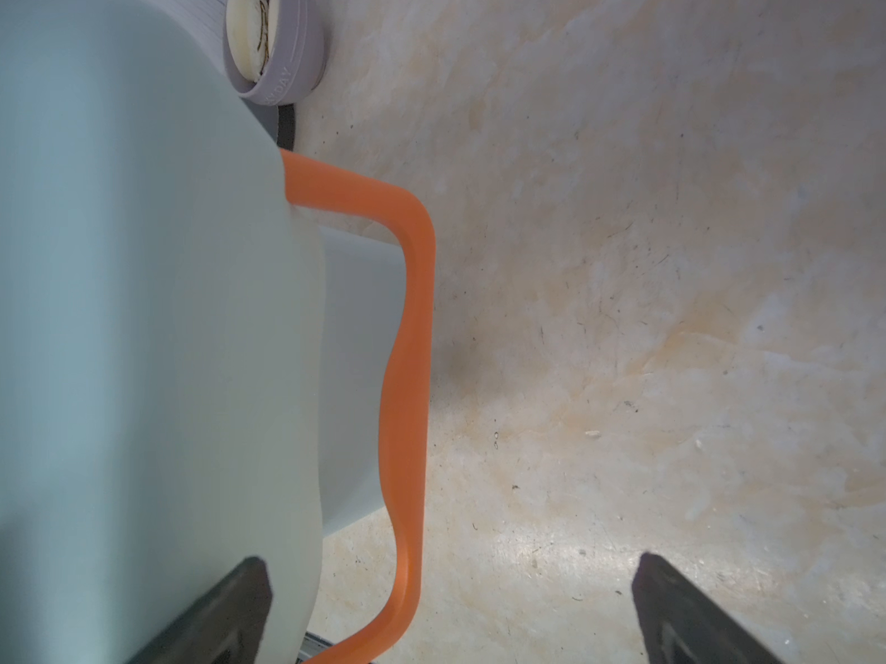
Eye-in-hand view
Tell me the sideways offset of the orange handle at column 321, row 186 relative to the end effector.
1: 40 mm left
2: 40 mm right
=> 1: 40 mm left
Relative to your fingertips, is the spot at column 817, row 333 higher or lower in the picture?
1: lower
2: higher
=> 2: higher
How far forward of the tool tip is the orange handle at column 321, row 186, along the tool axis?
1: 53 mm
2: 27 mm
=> 1: 53 mm
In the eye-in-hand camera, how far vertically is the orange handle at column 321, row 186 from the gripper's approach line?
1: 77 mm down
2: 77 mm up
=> 2: 77 mm up
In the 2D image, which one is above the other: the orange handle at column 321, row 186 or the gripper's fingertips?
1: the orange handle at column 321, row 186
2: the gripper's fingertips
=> 1: the orange handle at column 321, row 186
